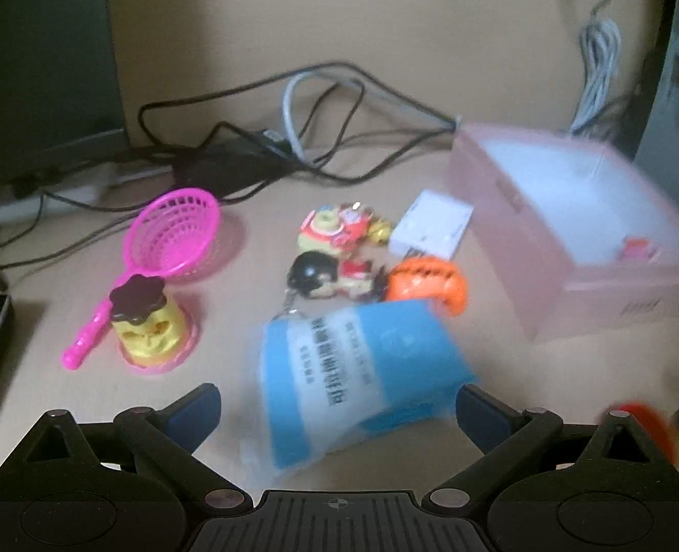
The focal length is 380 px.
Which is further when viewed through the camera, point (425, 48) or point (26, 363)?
point (425, 48)

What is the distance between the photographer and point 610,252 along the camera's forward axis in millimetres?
299

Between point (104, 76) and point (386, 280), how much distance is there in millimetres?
246

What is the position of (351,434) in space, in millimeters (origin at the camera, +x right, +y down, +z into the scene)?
(5, 67, 153)

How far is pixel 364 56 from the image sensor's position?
0.347 meters

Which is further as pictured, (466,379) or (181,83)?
(181,83)

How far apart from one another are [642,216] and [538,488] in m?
0.378

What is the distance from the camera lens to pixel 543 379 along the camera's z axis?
21.0 centimetres

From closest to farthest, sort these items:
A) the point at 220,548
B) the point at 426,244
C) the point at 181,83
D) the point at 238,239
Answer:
1. the point at 220,548
2. the point at 426,244
3. the point at 238,239
4. the point at 181,83

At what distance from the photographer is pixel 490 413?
0.106 m

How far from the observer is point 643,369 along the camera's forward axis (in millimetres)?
209

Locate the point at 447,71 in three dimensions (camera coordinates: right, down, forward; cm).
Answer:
(11.8, -22.4, 36.3)

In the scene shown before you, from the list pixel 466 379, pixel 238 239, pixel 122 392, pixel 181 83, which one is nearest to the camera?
pixel 466 379

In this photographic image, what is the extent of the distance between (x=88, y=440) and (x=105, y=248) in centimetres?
27.2

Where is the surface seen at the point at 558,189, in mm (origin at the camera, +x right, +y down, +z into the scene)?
(244, -99, 367)

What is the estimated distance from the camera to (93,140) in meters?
0.230

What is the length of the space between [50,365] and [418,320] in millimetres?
248

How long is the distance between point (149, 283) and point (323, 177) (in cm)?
19.1

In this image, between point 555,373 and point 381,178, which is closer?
point 555,373

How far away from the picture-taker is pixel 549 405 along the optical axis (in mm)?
196

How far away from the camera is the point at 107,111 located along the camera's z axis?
22.0 centimetres

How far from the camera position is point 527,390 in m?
0.205

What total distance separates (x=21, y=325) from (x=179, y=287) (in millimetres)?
151
